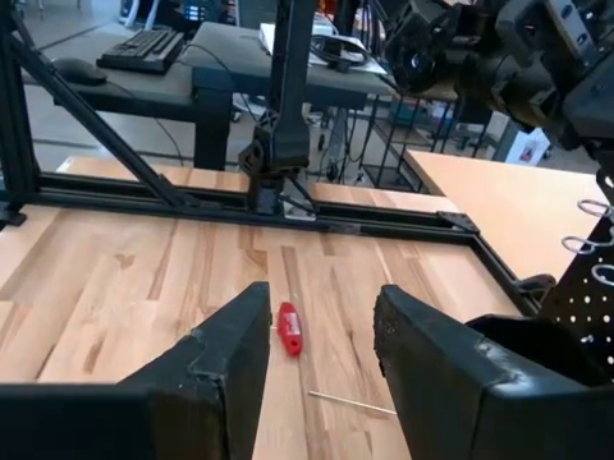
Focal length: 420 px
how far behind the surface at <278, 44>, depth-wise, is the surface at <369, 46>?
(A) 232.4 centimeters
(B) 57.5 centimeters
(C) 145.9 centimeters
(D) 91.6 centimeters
(B) 57.5 centimeters
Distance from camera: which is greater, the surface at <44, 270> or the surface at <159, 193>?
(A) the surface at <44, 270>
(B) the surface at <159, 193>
(B) the surface at <159, 193>
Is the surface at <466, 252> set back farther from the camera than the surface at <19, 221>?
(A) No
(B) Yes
(B) Yes
